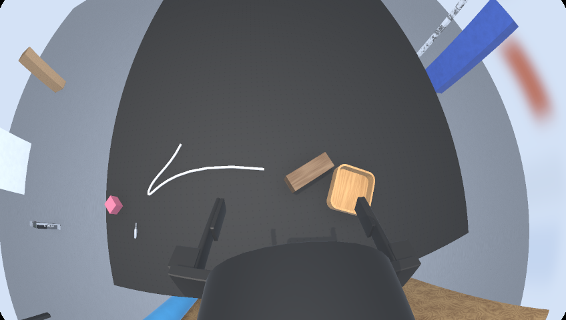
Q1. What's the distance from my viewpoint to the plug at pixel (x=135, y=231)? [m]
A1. ~0.341 m.

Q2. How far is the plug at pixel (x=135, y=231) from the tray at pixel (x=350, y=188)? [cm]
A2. ~49.0 cm.

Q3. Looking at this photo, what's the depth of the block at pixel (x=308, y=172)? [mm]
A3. ~378 mm.

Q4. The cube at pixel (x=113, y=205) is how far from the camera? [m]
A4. ~0.328 m.

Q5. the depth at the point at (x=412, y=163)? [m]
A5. ~0.452 m.

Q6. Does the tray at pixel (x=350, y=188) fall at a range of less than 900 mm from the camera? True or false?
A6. True.

